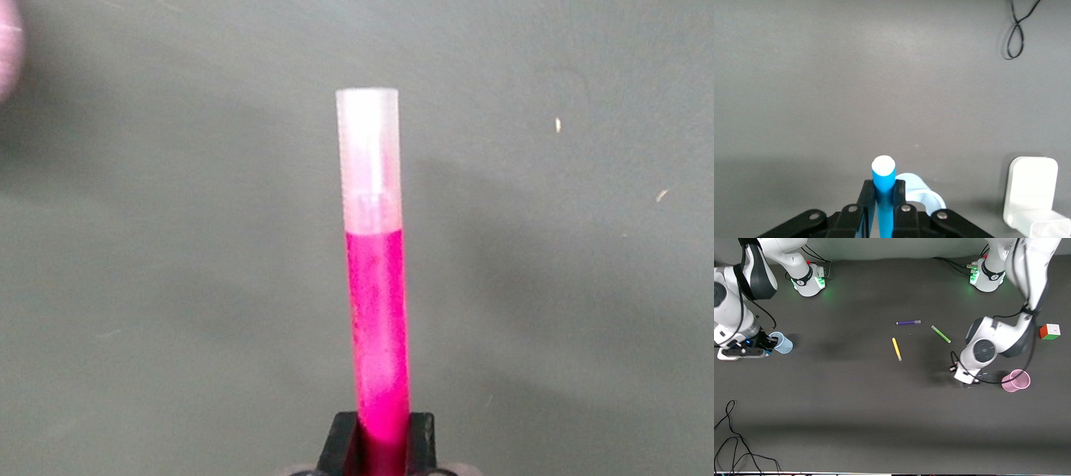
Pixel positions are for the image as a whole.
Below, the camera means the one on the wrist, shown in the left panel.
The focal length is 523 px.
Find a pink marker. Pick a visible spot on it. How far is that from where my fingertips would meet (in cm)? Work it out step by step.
Where the fingertips would meet: pixel (385, 466), depth ≈ 16.4 cm
Pink marker: pixel (374, 333), depth ≈ 13.9 cm
Ahead = object depth - fingertip depth = 13.9 - 16.4 = -2.5 cm
Right of the fingertips ≈ -0.1 cm
Down from the fingertips ≈ -4.5 cm
Distance = √(ahead² + right² + down²) = √((-2.5)² + (-0.1)² + (-4.5)²) = 5.1 cm
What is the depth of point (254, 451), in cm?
29.2
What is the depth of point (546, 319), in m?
0.254
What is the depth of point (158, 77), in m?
0.237
